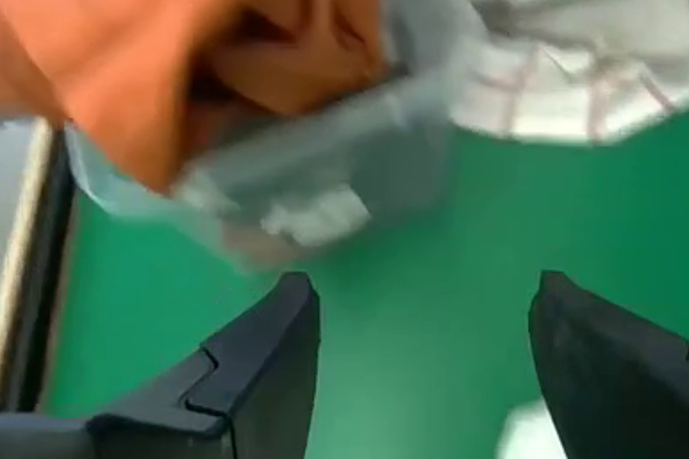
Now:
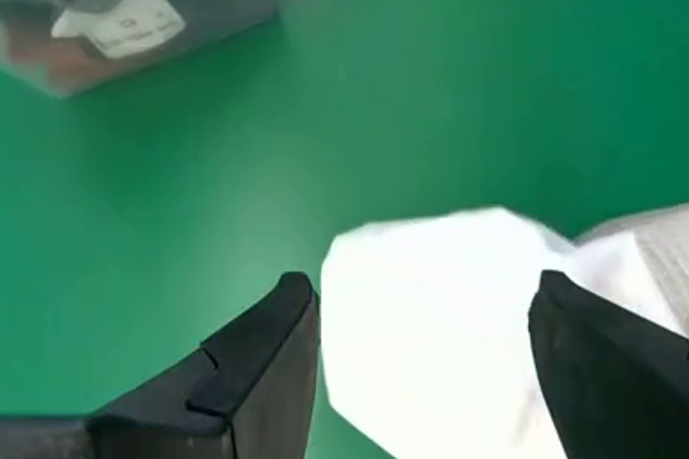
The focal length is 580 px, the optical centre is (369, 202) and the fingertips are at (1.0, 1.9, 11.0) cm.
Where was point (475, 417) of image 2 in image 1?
out of view
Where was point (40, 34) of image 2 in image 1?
[249, 228]
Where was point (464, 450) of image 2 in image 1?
out of view
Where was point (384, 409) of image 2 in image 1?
out of view
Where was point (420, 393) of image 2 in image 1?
out of view
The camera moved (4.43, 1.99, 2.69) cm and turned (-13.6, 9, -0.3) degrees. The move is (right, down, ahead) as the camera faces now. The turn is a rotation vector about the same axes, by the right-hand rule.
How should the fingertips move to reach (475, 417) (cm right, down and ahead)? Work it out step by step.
Match in image 1: out of view, so can't triangulate
Depth by eye ≈ 22.7 cm
Right of the camera = (x - centre x) * depth / focal length = (475 - 369) * 22.7 / 580 = 4.1 cm
Down from the camera = (y - centre y) * depth / focal length = (417 - 202) * 22.7 / 580 = 8.4 cm
From the fingertips = (right, down, depth) - fingertips = (4.1, 8.4, 22.7) - (1.0, 1.9, 11.0) = (3.1, 6.5, 11.7) cm
Between the fingers? no
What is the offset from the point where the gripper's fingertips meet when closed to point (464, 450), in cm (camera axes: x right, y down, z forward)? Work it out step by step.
Match in image 1: out of view, so can't triangulate
Depth by eye ≈ 22.5 cm
Right of the camera = (x - centre x) * depth / focal length = (464 - 369) * 22.5 / 580 = 3.7 cm
Down from the camera = (y - centre y) * depth / focal length = (450 - 202) * 22.5 / 580 = 9.6 cm
From the fingertips = (right, down, depth) - fingertips = (3.7, 9.6, 22.5) - (1.0, 1.9, 11.0) = (2.7, 7.7, 11.5) cm
Between the fingers? no
